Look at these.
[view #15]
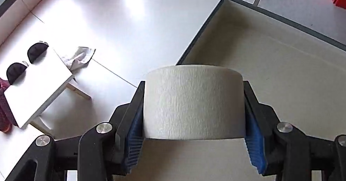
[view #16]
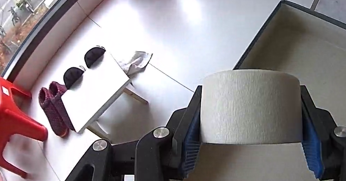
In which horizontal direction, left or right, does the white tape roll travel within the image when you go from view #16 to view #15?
Left.

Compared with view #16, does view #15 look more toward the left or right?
Right.

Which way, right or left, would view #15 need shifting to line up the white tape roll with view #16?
Right.

